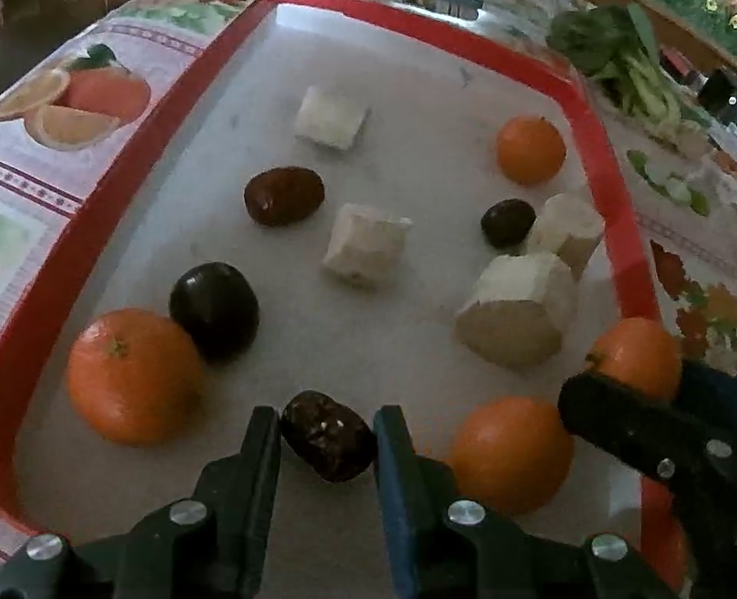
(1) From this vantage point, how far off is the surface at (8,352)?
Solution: 0.097 m.
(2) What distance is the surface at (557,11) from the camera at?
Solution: Its depth is about 0.439 m.
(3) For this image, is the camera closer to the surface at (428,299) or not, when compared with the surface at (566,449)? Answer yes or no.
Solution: no
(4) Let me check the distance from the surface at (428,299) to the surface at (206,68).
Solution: Close to 0.138 m.
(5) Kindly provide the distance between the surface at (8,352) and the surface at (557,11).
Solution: roughly 0.572 m
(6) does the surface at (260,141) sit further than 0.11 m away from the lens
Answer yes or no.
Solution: yes
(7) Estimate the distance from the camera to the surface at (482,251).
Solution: 0.192 m.
